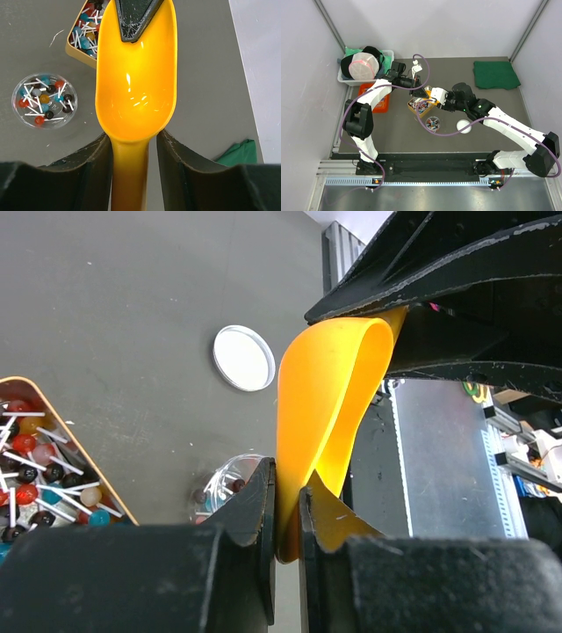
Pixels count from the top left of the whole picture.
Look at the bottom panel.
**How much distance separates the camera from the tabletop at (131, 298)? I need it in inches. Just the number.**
13.9

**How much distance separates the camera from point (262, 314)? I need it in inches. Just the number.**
18.7

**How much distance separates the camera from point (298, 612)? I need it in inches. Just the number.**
14.0

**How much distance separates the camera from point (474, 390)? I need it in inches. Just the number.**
33.8

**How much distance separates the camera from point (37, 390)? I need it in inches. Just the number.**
9.1

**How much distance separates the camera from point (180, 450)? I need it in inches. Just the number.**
13.1

